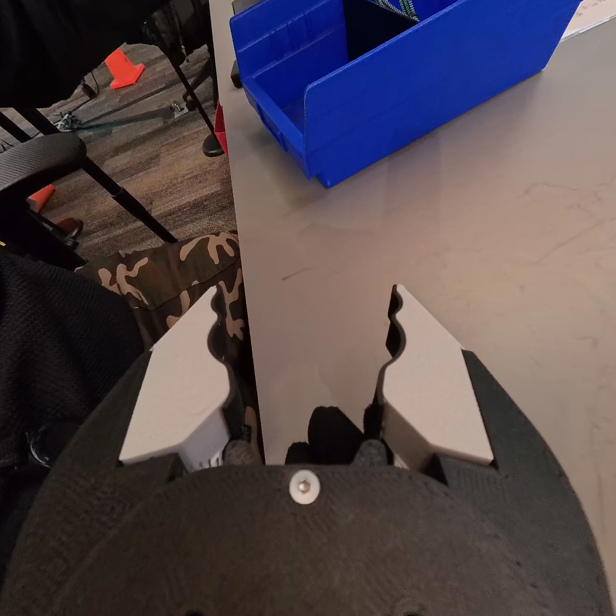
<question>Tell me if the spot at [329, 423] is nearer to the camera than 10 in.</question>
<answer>yes</answer>
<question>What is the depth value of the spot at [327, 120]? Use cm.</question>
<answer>22</answer>
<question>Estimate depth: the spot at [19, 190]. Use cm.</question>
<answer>31</answer>
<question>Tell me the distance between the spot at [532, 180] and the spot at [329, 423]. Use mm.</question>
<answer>269</answer>
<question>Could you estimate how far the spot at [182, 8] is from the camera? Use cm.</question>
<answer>142</answer>
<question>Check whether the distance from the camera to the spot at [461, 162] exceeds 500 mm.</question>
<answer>no</answer>
